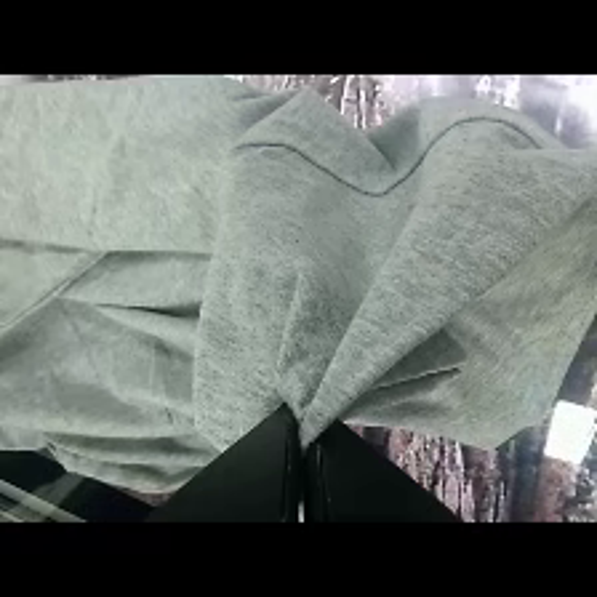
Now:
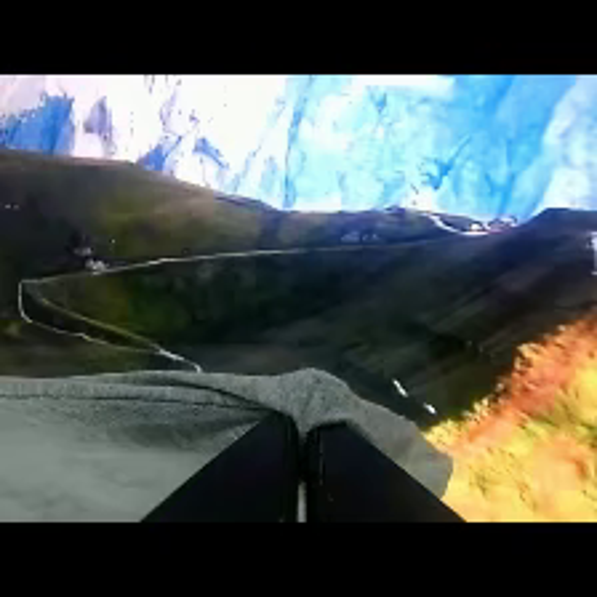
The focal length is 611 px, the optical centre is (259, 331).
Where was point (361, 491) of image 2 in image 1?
on the gripper
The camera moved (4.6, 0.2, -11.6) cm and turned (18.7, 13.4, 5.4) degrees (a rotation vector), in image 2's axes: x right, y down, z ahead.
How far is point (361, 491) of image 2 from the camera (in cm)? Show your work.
Same point in image 1: it moves with the camera, so can't triangulate
Estimated depth ~ 11.2 cm
